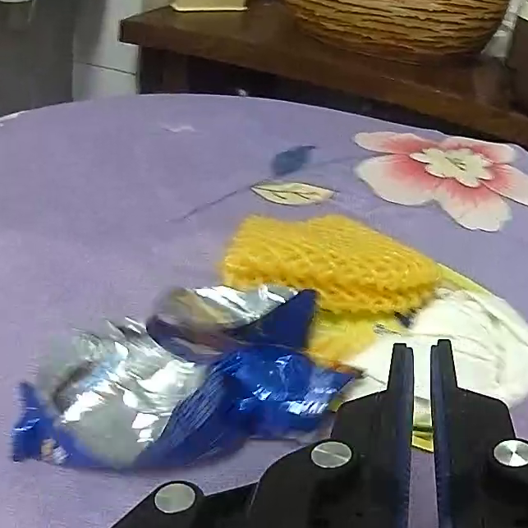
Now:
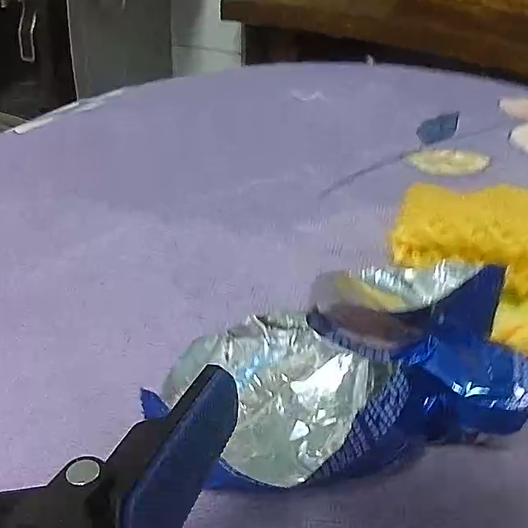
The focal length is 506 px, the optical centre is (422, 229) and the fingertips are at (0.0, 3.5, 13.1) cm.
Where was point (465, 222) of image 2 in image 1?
[283, 251]
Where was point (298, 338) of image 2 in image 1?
[146, 344]
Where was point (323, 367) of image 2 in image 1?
[163, 369]
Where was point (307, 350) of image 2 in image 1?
[151, 354]
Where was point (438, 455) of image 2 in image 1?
[257, 447]
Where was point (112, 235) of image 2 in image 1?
out of view
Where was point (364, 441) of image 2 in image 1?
[179, 433]
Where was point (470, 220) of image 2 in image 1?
[288, 249]
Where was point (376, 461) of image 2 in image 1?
[196, 445]
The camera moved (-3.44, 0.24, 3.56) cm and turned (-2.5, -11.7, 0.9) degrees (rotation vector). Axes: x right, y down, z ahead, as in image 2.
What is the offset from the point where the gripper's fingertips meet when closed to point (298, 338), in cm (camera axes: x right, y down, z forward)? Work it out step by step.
In image 1: (146, 344)
Lens distortion: too large to triangulate
Depth ≈ 15.5 cm
Right of the camera ≈ -4.0 cm
Down from the camera ≈ 3.5 cm
Offset = (right, down, depth) − fingertips = (-4.0, 3.5, 15.5) − (0.0, 3.5, 13.1) = (-4.0, 0.0, 2.4) cm
If I closed now, would that point be between the fingertips? no
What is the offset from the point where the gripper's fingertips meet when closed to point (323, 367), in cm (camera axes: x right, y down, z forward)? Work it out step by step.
In image 1: (163, 369)
Lens distortion: too large to triangulate
Depth ≈ 14.8 cm
Right of the camera ≈ -3.0 cm
Down from the camera ≈ 4.2 cm
Offset = (right, down, depth) − fingertips = (-3.0, 4.2, 14.8) − (0.0, 3.5, 13.1) = (-3.0, 0.7, 1.7) cm
If I closed now, would that point be between the fingertips? no
